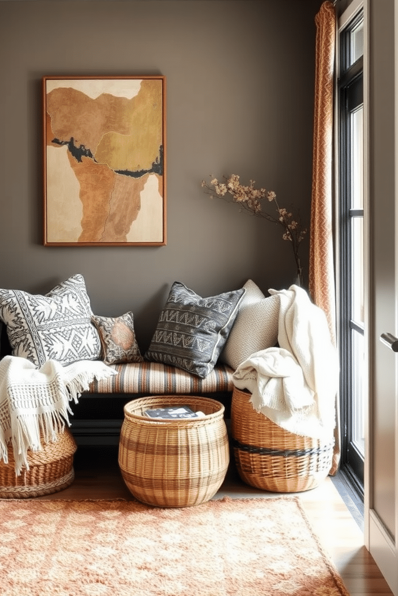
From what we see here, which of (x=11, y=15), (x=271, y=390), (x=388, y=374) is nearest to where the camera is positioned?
(x=388, y=374)

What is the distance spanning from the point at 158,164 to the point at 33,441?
5.55 feet

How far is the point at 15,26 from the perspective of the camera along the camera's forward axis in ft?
12.7

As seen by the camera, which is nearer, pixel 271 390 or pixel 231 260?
pixel 271 390

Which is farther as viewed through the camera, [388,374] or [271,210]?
[271,210]

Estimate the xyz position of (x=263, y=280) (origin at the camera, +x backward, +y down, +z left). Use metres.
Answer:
(-4.03, -0.10, -0.38)

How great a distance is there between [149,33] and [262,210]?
121cm

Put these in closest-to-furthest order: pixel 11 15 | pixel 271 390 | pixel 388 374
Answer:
pixel 388 374, pixel 271 390, pixel 11 15

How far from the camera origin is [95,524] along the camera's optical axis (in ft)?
9.82

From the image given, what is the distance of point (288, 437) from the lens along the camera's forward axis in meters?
3.26

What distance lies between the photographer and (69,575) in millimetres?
2541

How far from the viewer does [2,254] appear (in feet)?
13.0

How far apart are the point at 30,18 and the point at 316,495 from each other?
3029 millimetres

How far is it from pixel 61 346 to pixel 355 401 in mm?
1543

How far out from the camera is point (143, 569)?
2586mm

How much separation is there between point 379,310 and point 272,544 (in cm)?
104

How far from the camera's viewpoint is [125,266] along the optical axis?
4010 mm

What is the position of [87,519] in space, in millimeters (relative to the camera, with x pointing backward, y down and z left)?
(-3042, 969, 486)

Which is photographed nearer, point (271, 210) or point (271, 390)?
point (271, 390)

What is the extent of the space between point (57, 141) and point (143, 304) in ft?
3.48

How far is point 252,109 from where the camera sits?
13.0ft

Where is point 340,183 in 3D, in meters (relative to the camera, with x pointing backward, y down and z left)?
(-3.57, -0.60, -0.74)

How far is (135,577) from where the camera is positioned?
253cm
